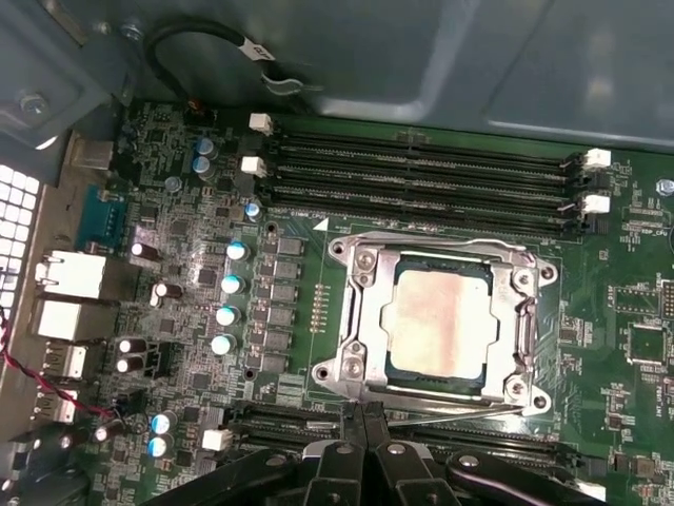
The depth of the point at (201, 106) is 19.1cm.
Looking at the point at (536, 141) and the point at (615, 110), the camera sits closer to the point at (615, 110).
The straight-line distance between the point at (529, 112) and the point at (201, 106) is 14.5cm.
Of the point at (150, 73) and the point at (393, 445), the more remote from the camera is the point at (150, 73).
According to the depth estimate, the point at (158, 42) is 14.8cm from the camera.
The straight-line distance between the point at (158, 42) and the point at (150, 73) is 3.0cm.
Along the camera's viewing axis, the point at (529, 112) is 17.8cm out.
